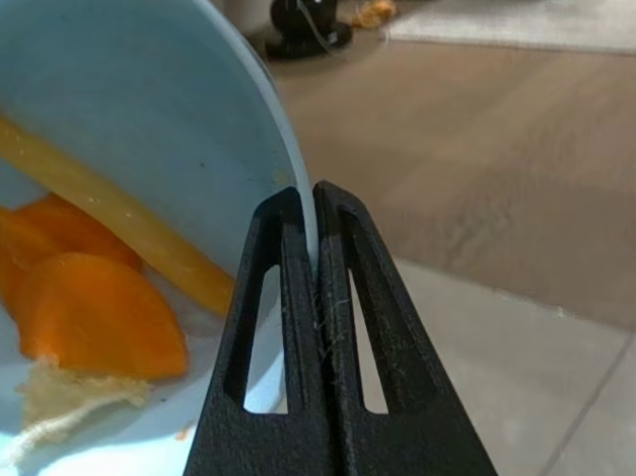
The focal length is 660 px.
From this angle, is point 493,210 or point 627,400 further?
point 493,210

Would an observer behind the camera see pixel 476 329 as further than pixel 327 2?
No

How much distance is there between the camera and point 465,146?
1548 mm

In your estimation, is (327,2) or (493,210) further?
(327,2)

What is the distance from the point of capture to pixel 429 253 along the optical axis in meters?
1.192

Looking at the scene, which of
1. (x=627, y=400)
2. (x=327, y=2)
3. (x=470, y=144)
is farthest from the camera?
(x=327, y=2)

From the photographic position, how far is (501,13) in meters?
2.236

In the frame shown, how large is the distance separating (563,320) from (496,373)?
151mm

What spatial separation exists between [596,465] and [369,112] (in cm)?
118.7

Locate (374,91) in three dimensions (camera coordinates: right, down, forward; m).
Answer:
(0.159, -0.422, 1.906)

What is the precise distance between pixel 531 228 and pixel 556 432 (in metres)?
0.491

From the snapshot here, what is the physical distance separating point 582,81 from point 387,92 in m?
0.501

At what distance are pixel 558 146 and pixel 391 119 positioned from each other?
427 millimetres

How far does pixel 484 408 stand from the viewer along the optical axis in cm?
86.5

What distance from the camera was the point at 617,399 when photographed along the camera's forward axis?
85.7cm

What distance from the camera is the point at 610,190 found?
4.286 ft

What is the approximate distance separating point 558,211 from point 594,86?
0.614 metres

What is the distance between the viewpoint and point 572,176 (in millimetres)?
1370

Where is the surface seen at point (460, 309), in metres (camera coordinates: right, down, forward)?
(0.217, 0.111, 1.041)

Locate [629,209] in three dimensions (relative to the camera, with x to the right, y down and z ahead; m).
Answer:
(0.562, -0.053, 1.243)

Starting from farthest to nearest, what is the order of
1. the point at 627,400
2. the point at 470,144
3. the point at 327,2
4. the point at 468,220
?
the point at 327,2 > the point at 470,144 > the point at 468,220 > the point at 627,400

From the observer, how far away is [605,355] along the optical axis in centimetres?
92.3

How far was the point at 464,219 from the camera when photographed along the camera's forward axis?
1284 millimetres
